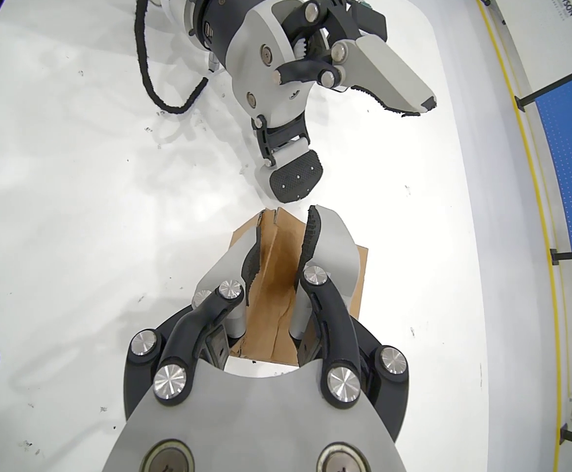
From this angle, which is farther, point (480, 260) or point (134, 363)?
point (480, 260)

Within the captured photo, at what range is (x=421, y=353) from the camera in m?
0.286

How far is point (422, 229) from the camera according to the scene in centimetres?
31.6

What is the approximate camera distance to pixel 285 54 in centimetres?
12.7

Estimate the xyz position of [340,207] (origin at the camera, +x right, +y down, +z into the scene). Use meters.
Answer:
(0.059, -0.032, 0.270)

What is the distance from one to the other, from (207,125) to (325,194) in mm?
141

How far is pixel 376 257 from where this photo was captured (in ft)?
0.916

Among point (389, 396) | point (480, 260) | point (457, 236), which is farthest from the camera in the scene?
point (480, 260)

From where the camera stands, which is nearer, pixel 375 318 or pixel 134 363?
pixel 134 363

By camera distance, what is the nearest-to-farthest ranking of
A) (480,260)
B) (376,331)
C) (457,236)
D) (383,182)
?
(376,331) < (383,182) < (457,236) < (480,260)

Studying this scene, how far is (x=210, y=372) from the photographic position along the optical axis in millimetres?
62

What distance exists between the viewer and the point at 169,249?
192mm

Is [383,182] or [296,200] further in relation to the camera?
[383,182]

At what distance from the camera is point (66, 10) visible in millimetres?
178

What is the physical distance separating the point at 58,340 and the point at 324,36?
0.262 metres

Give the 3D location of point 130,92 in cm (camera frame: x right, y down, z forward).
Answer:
(-14.2, -13.0, 19.5)

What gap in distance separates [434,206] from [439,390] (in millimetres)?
231

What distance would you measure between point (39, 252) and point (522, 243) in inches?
97.83

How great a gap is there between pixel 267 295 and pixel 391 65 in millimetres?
128

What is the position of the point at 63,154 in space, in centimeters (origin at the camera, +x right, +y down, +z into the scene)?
(-17.8, -6.5, 16.9)

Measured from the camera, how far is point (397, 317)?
10.99 inches

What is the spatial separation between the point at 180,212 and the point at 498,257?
2.025 meters

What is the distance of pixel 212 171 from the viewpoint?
0.707 ft
